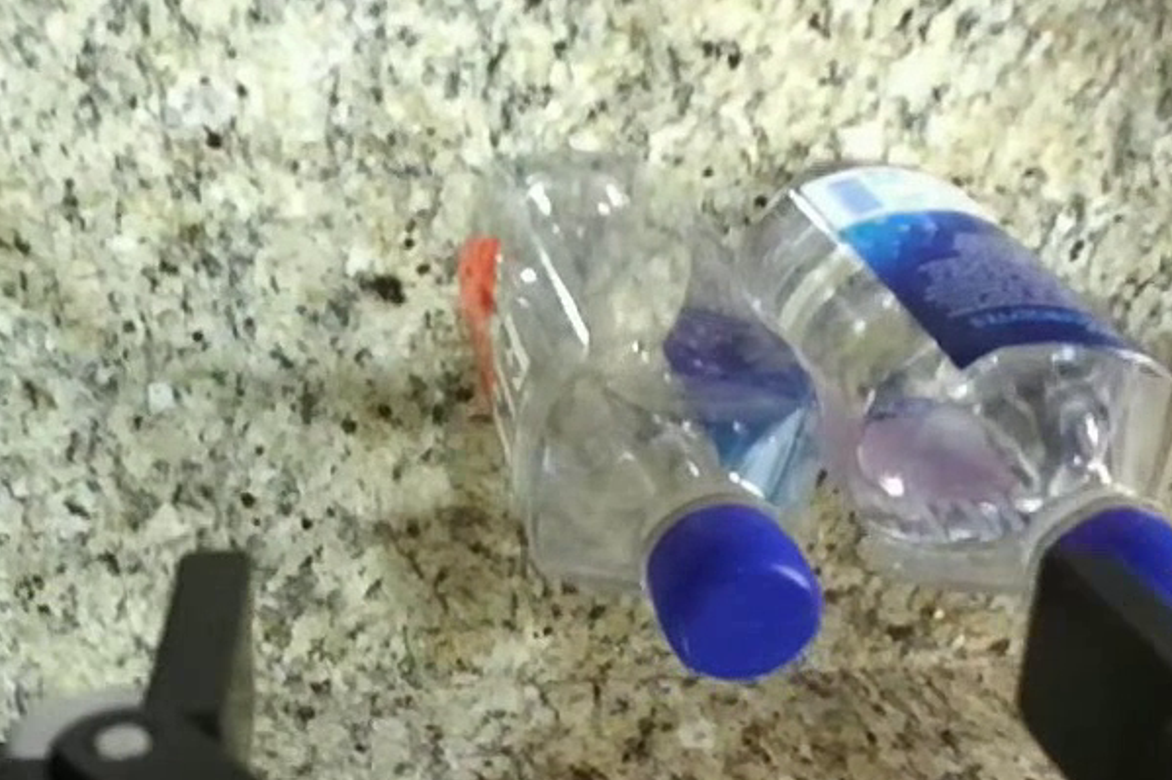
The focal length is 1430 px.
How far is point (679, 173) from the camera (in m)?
0.41
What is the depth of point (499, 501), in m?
0.47
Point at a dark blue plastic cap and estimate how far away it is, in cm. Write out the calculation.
Position in the image: (724, 575)
Edge pixels: (692, 510), (772, 670)
Size in pixels = √((772 − 692)² + (670 − 510)²) = 179 px
Physical size ≈ 3.4 cm
Distance = focal length × physical size ÷ size in pixels = 1430 × 3.4 ÷ 179 = 27.2 cm
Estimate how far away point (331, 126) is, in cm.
39.6
